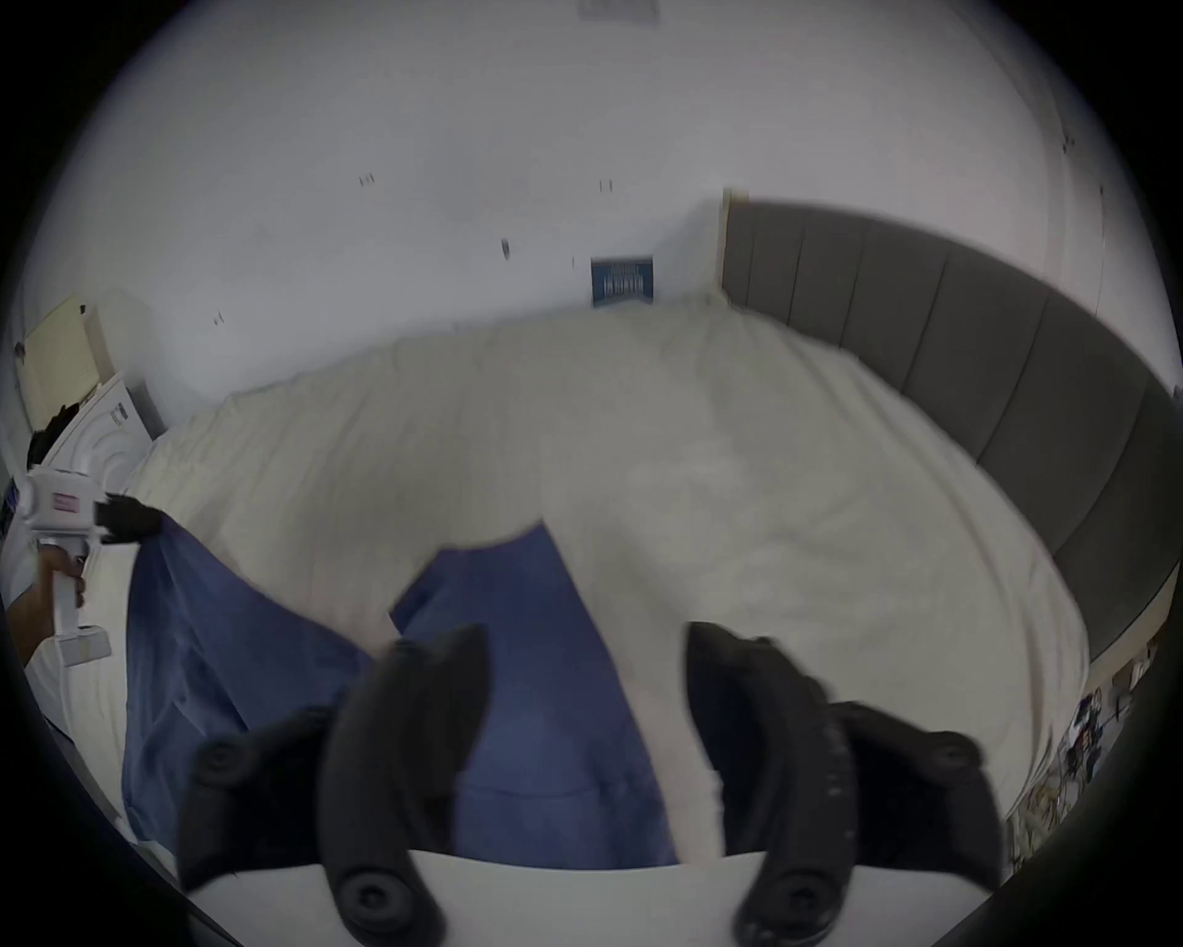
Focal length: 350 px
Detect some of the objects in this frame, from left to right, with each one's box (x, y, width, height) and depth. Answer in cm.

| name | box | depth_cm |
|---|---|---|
| beige bed sheet | [68, 298, 1019, 562] | 34.0 |
| dark blue box | [591, 258, 63, 48] | 87.7 |

